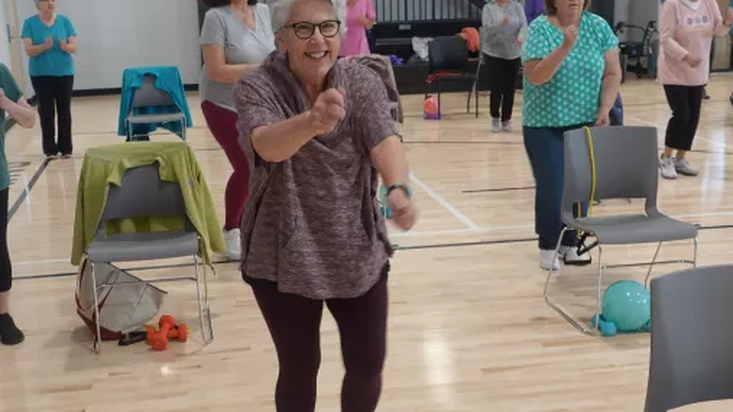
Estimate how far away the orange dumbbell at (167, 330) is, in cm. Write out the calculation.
Opposite edges: (146, 333), (188, 333)
True size ≈ 18.3 cm
Size in the image = 188 - 146 = 42 px
Focal length ≈ 960 px
Depth = focal length * true size / size in the image = 960 * 18.3 / 42 = 418.3 cm
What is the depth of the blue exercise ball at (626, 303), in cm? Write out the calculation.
Opposite edges: (626, 279), (626, 332)
True size ≈ 22.6 cm
Size in the image = 332 - 279 = 53 px
Depth = focal length * true size / size in the image = 960 * 22.6 / 53 = 409.4 cm
